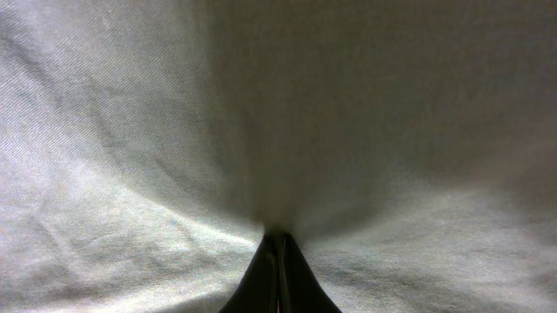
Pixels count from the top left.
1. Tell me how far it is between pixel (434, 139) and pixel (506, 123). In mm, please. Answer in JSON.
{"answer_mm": 16}
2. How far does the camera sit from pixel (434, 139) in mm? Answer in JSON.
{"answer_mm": 72}
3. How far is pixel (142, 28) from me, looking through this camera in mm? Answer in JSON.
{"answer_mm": 69}
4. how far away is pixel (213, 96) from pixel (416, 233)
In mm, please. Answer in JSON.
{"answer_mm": 72}
